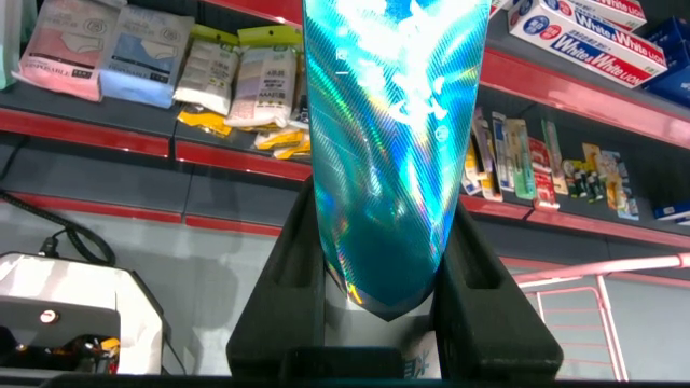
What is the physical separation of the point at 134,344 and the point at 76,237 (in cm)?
41.0

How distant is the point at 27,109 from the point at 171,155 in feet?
0.78

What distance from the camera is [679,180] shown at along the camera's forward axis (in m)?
1.16

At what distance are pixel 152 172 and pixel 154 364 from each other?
52.6 cm

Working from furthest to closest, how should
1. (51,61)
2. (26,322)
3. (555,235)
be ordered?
(555,235), (26,322), (51,61)

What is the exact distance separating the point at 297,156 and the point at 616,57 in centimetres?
53.8

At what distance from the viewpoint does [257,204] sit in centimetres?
110.9

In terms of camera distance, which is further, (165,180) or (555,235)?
(555,235)

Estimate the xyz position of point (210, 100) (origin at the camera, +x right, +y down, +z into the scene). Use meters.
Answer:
(-0.247, -0.191, 0.687)

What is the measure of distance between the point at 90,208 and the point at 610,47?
120.3 centimetres

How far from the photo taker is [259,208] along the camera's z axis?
110.9 cm

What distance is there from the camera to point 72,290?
820 millimetres

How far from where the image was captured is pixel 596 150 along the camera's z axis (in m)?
1.08

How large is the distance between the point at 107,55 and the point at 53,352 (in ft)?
2.14

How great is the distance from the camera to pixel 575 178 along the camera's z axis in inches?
39.97

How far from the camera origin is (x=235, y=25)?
2.584ft

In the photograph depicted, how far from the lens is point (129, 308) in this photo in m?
0.81

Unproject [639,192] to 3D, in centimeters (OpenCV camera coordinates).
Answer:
(94.6, -2.3, 108.9)

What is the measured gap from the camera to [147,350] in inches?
31.29

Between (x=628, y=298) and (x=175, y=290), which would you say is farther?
(x=628, y=298)

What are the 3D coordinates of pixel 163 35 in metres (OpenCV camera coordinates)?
(-0.343, -0.324, 0.694)

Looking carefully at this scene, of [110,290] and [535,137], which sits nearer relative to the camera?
[110,290]

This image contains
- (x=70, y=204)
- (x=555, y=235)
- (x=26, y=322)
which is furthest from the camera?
(x=555, y=235)
